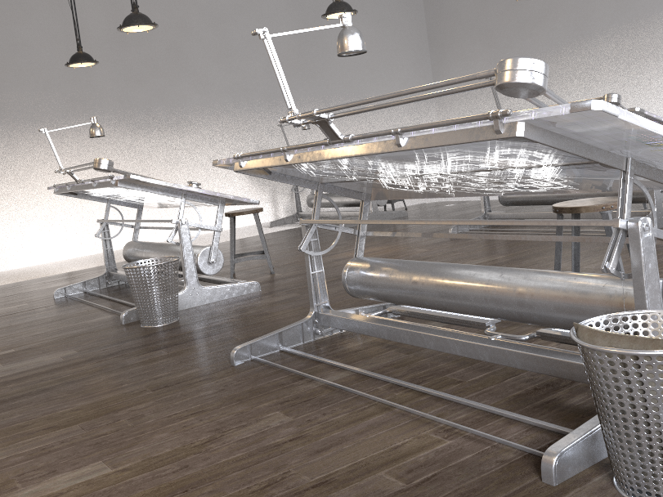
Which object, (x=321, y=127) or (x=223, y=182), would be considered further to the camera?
(x=223, y=182)

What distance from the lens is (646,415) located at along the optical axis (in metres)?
1.61

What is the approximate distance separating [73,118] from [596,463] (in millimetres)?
8556

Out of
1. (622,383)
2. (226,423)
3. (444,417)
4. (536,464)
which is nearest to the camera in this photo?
(622,383)

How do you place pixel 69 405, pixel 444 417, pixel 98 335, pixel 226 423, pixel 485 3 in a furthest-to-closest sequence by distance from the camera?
pixel 485 3, pixel 98 335, pixel 69 405, pixel 226 423, pixel 444 417

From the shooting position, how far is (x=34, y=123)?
8.88 meters

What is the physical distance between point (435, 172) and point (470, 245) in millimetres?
3203

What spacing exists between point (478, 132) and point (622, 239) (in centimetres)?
52

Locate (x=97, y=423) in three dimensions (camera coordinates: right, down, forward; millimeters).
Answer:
(-865, 643, 2725)

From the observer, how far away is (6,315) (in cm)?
544

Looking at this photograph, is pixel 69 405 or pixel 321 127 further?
pixel 69 405

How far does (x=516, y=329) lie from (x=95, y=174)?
7.35 metres

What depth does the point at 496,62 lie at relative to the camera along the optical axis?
11.3m

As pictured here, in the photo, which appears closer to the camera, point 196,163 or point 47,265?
point 47,265

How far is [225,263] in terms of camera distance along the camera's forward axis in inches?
264

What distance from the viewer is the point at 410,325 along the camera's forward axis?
117 inches

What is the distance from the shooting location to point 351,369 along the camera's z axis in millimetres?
2905

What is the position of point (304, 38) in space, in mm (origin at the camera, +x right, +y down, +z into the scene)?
(-419, -3256, 11038)

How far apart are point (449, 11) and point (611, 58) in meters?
3.20

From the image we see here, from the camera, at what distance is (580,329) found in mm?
1699

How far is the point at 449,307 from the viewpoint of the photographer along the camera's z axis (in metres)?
2.90

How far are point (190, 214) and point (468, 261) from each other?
19.2 feet

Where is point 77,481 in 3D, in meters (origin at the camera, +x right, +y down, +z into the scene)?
(-0.76, 0.69, 2.22)
